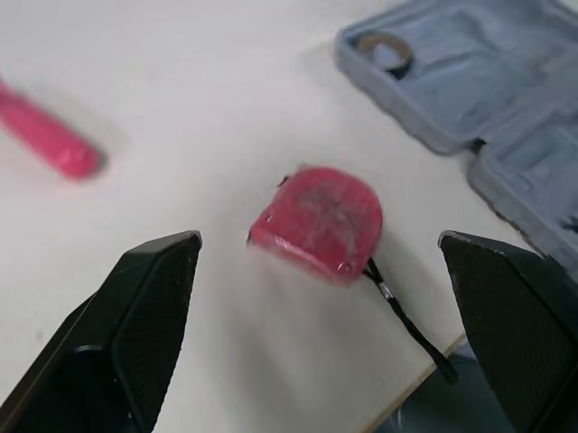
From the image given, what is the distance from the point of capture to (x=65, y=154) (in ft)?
0.60

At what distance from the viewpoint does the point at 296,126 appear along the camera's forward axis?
0.22 m

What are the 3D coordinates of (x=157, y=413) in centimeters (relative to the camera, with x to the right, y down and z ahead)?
(-2.7, 3.9, 6.9)

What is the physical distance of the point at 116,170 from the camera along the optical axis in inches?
7.72

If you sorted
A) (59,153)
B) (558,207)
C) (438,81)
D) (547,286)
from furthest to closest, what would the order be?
(438,81) → (558,207) → (59,153) → (547,286)

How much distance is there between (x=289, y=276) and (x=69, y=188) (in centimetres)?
12.6

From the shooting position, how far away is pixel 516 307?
0.07 m

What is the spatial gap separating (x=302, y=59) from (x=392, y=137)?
0.289 feet

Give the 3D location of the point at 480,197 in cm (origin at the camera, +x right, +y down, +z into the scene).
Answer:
(11.3, -1.0, 21.3)

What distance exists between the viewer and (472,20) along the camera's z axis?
281 mm

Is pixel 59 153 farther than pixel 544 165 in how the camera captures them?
No

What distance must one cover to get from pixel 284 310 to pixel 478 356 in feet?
0.33

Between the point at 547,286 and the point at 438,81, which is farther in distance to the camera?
the point at 438,81

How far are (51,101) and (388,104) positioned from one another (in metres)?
0.21

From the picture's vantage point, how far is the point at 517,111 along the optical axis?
233 millimetres

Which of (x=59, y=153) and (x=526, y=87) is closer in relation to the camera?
(x=59, y=153)

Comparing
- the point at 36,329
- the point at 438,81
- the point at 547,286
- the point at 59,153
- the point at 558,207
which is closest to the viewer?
the point at 547,286

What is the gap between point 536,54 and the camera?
271mm

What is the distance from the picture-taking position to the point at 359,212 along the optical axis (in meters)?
0.18

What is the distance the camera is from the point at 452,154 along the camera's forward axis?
0.23m

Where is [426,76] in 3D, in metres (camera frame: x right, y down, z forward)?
(0.095, -0.098, 0.250)

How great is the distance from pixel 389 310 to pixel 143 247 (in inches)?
5.23

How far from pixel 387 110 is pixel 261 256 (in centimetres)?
13.1
